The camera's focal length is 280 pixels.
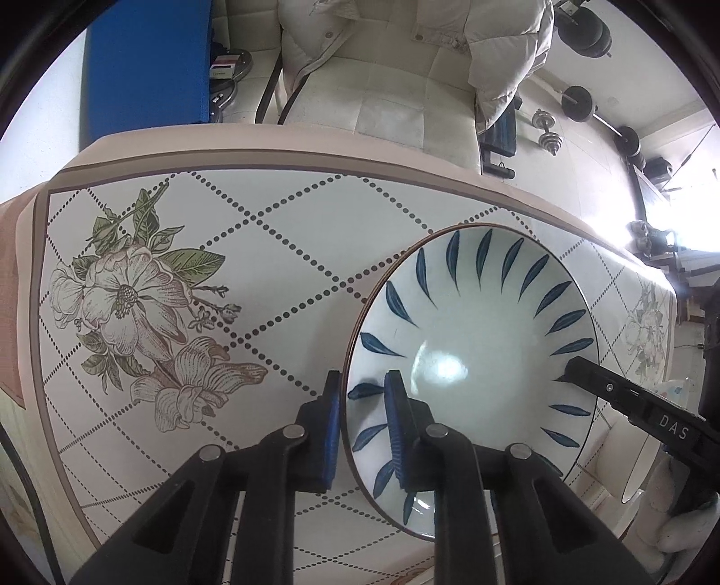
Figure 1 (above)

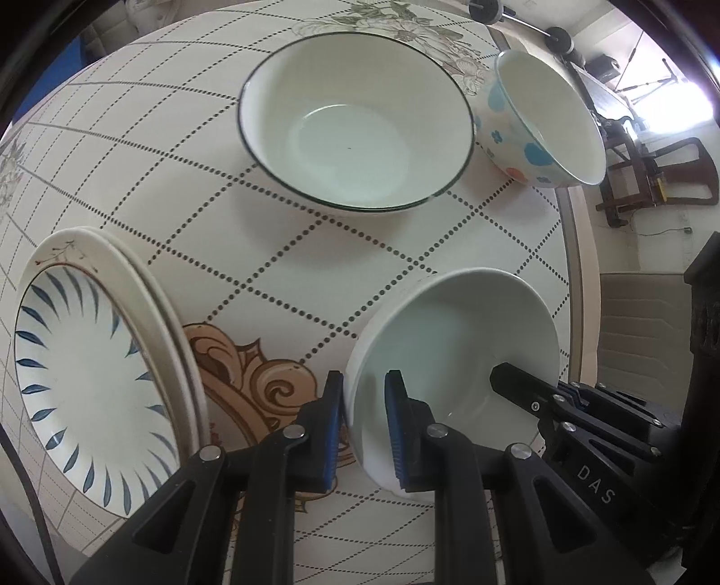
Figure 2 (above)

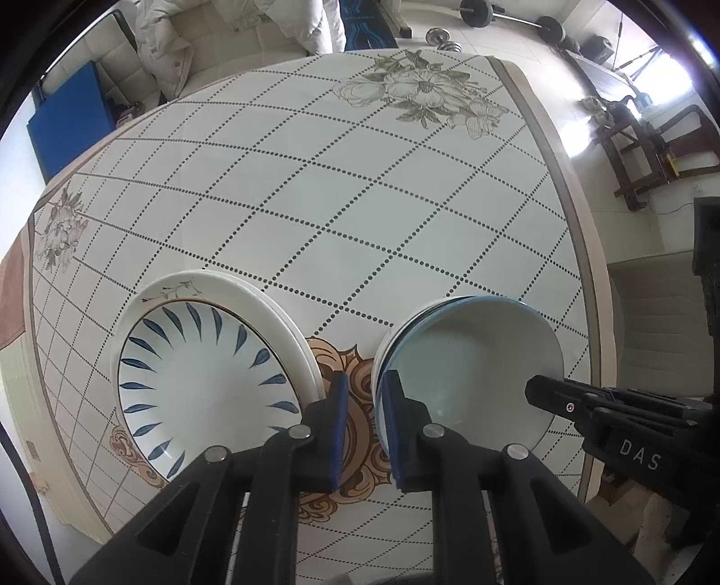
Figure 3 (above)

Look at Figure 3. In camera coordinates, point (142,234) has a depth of eight inches.
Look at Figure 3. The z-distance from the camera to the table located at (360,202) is nine inches.
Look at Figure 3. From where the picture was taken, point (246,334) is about seven inches away.
